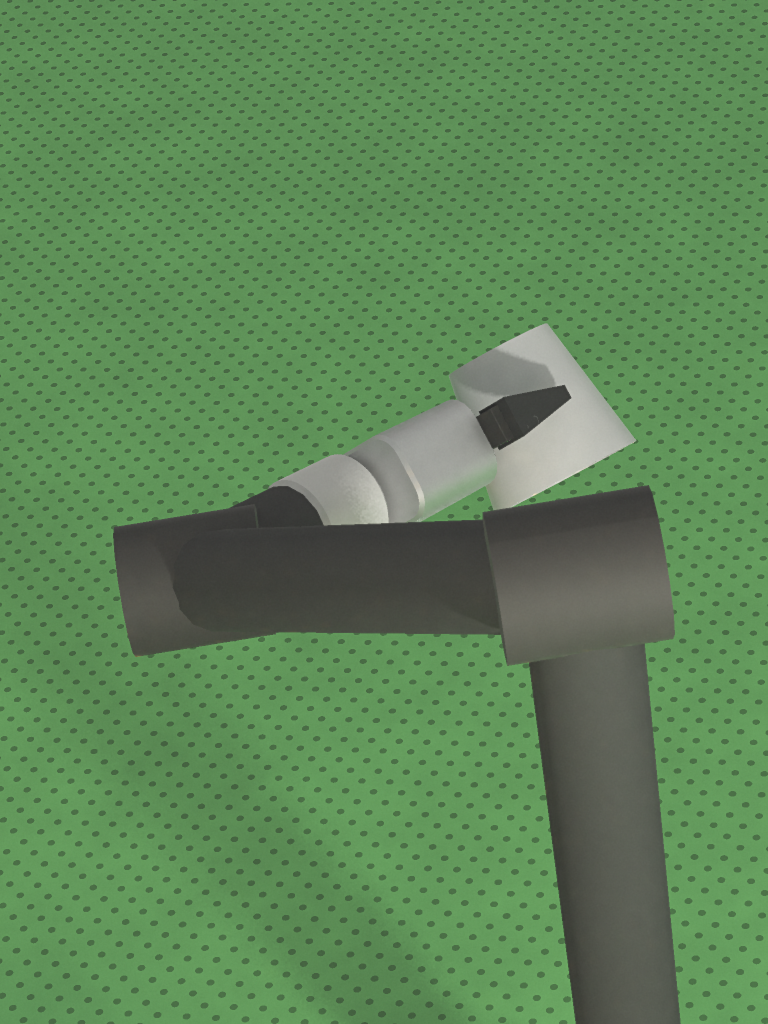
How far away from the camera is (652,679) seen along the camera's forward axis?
90.69 inches

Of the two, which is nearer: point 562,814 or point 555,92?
point 562,814

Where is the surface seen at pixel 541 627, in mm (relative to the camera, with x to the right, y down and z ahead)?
(66, 48, 1480)

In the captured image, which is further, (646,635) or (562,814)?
(562,814)

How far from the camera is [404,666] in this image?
92.20 inches

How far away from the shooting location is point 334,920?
2.179 metres

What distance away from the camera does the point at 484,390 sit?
1.913 meters

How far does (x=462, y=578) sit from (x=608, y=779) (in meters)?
0.114

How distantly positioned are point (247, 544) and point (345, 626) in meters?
0.087

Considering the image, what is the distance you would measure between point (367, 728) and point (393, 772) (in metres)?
0.046

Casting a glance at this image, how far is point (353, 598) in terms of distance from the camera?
5.295ft

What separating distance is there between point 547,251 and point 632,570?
121.0cm

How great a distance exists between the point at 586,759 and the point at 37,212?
1.328 metres

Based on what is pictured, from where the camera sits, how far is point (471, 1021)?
6.903ft

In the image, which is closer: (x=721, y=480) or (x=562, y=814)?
(x=562, y=814)

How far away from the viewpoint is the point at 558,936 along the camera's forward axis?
2146 millimetres

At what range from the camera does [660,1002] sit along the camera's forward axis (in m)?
1.690

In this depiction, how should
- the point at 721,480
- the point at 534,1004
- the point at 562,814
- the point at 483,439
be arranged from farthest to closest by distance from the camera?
the point at 721,480
the point at 534,1004
the point at 483,439
the point at 562,814

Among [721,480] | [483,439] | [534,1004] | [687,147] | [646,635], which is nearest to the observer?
[646,635]

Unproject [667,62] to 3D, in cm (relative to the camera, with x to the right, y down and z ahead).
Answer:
(22.7, -36.0, 283.2)

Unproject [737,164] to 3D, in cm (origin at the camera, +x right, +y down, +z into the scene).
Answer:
(27.2, -26.7, 271.7)

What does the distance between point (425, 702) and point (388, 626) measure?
71.0cm

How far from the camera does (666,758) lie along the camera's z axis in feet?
7.375
